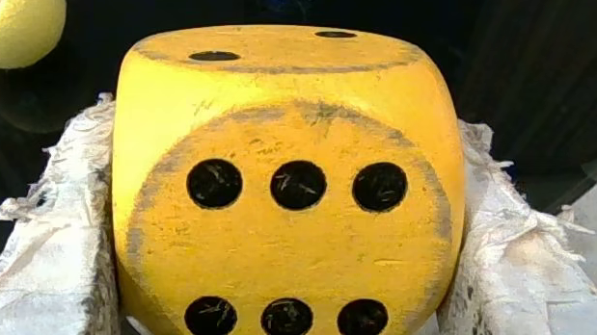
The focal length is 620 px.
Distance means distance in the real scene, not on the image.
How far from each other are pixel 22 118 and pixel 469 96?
0.824ft

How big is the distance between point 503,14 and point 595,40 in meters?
0.05

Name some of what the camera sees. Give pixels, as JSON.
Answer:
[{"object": "yellow die", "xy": [286, 195]}]

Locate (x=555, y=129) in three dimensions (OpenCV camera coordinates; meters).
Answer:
(0.135, -0.021, 0.353)

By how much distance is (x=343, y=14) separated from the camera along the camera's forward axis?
39.1cm

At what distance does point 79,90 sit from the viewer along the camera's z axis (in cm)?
34.7

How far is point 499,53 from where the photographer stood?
381mm

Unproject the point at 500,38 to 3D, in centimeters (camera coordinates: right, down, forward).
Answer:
(11.8, -7.7, 38.7)

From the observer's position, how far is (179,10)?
1.265 feet

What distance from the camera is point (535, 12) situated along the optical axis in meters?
0.40

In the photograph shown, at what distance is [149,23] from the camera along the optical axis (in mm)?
378

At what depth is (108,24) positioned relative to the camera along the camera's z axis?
376 millimetres

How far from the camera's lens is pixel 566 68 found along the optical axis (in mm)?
377
